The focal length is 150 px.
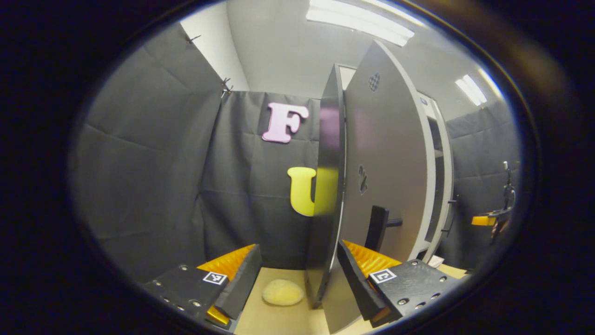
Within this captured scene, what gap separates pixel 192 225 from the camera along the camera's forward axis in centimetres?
58.3

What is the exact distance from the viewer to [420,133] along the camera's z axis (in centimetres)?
12.3

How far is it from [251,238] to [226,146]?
0.631 m

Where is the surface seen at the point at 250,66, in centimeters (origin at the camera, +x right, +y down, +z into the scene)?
(-71.9, -182.1, 169.8)

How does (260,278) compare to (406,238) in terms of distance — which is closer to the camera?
(406,238)

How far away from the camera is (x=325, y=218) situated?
0.428 meters

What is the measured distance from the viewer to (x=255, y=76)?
1.941 meters

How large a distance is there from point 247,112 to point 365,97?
847mm

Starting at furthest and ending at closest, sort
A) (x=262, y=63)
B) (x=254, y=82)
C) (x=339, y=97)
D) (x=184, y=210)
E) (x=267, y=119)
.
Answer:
1. (x=254, y=82)
2. (x=262, y=63)
3. (x=267, y=119)
4. (x=184, y=210)
5. (x=339, y=97)

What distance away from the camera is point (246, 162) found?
828mm

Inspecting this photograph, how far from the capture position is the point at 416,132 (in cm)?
13.1

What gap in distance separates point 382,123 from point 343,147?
158 mm

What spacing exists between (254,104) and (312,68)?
156.2 cm

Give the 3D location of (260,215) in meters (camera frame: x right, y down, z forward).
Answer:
(-0.205, 0.289, 0.780)

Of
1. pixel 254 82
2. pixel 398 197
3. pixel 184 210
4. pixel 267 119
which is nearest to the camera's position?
pixel 398 197

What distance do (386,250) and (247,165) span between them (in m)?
0.802

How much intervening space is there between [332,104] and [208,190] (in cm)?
77.4

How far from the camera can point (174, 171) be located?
51.7 centimetres

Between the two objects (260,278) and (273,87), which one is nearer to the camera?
(260,278)

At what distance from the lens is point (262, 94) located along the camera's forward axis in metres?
0.963

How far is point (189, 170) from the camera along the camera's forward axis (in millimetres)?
625

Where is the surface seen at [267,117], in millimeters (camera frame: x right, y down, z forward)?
(-197, -396, 925)
